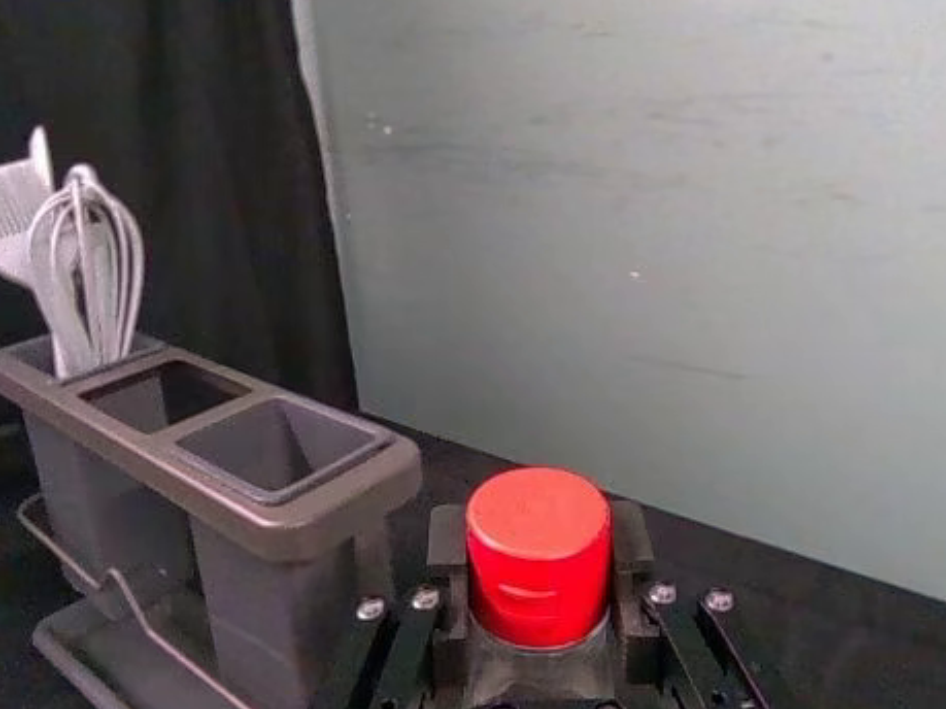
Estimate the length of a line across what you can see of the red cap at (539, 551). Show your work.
True size ~ 3.0 cm
Opposite edges: (539, 468), (539, 648)
Size in pixels = 648 - 468 = 180 px
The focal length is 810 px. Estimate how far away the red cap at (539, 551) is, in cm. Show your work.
Distance from the camera = focal length * true size / size in pixels = 810 * 3.0 / 180 = 13.5 cm
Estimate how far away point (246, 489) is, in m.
0.241
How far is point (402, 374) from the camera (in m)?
1.067
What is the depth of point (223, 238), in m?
1.008
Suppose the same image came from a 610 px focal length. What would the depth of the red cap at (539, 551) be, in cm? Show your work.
Distance from the camera = focal length * true size / size in pixels = 610 * 3.0 / 180 = 10.2 cm
